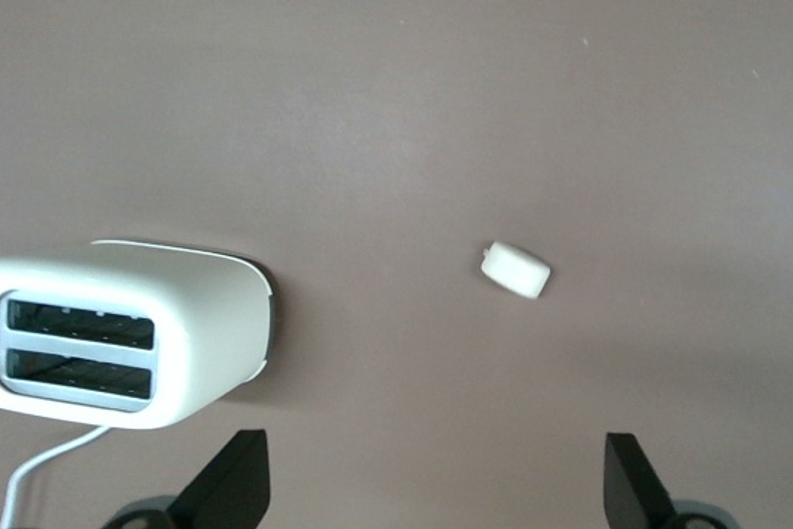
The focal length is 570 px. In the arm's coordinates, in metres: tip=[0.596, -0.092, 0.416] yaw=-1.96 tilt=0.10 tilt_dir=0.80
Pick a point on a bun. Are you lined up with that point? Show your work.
Bun: pixel (515, 270)
Going straight down, the gripper lands at: (500, 290)
Gap right in the picture ≈ 0.016 m
Gap up in the picture ≈ 0.023 m
Picture right, in the arm's axes = (cos(yaw), sin(yaw)) = (cos(-1.96), sin(-1.96)) = (-0.379, -0.925)
Picture up, in the arm's axes = (-sin(yaw), cos(yaw)) = (0.925, -0.379)
Move = gap right · picture right + gap up · picture up = 0.016 · (-0.379, -0.925) + 0.023 · (0.925, -0.379) = (0.015, -0.024) m
Target = tip + move = (0.596, -0.092) + (0.015, -0.024) = (0.611, -0.116) m
Distance to move = √(0.015² + (-0.024)²) = 0.028 m
Lined up (within 0.02 m)? 0.028 ≥ 0.02, so no
